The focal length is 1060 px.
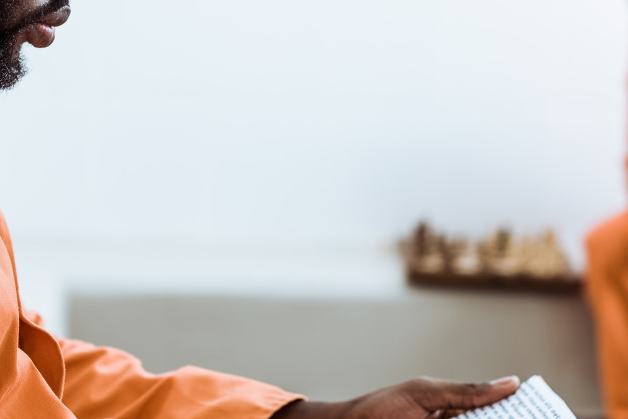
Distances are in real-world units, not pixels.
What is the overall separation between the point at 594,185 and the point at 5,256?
2470mm

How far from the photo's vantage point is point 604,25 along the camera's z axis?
3082 millimetres

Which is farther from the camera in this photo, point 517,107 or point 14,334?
point 517,107

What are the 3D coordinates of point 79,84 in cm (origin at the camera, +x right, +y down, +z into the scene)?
(-66, -35, 296)

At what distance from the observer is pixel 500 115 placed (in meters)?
3.12

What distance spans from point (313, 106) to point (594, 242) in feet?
2.83

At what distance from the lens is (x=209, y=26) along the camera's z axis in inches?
117

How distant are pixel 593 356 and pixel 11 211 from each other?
1.66 m

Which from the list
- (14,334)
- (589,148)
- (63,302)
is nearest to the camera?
(14,334)

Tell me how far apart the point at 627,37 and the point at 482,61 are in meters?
0.42

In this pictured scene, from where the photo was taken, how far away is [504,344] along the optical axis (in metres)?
2.76

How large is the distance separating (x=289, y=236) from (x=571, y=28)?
1.00m

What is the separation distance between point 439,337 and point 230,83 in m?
0.92

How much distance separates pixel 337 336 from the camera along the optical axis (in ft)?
8.90

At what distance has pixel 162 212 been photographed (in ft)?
10.1

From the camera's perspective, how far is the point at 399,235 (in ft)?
10.4

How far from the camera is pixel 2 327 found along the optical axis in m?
0.89

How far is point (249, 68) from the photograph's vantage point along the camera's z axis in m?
3.01

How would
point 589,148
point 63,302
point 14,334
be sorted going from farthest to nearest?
point 589,148 → point 63,302 → point 14,334

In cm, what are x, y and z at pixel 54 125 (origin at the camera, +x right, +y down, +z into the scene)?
(-74, -24, 299)

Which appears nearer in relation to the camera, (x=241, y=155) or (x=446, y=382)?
(x=446, y=382)

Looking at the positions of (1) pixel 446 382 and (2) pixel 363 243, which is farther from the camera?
(2) pixel 363 243

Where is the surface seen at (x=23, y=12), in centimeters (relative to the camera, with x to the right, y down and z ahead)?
(-27, -18, 96)
